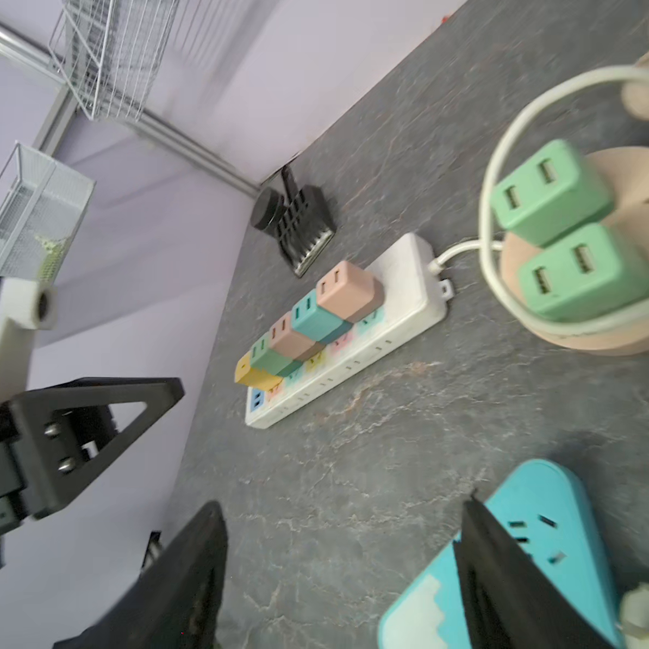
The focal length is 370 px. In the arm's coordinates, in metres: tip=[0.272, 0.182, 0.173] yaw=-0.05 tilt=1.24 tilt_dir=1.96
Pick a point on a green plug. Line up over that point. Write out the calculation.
Green plug: pixel (587, 275)
Spot straight below the gripper: (558, 548)
Error right in the picture ≈ 0.057 m
Error up in the picture ≈ 0.089 m
Picture right, in the arm's axes = (cos(yaw), sin(yaw)) = (cos(-0.05), sin(-0.05)) = (0.999, -0.050)
Picture up, in the arm's axes = (-sin(yaw), cos(yaw)) = (0.050, 0.999)
Move = error right × picture right + error up × picture up = 0.057 × (0.999, -0.050) + 0.089 × (0.050, 0.999) = (0.061, 0.086) m
New position = tip + move = (0.272, 0.182) + (0.061, 0.086) = (0.333, 0.268) m
Length of the move = √(0.061² + 0.086²) = 0.105 m
Lined up already (within 0.02 m)? 0.105 ≥ 0.02, so no
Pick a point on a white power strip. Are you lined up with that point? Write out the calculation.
White power strip: pixel (417, 293)
Spot straight below the gripper: (558, 548)
Error right in the picture ≈ -0.057 m
Error up in the picture ≈ 0.162 m
Picture right, in the arm's axes = (cos(yaw), sin(yaw)) = (cos(-0.05), sin(-0.05)) = (0.999, -0.050)
Picture up, in the arm's axes = (-sin(yaw), cos(yaw)) = (0.050, 0.999)
Move = error right × picture right + error up × picture up = -0.057 × (0.999, -0.050) + 0.162 × (0.050, 0.999) = (-0.049, 0.165) m
New position = tip + move = (0.272, 0.182) + (-0.049, 0.165) = (0.223, 0.347) m
Length of the move = √((-0.049)² + 0.165²) = 0.172 m
Lined up (within 0.02 m)? 0.172 ≥ 0.02, so no
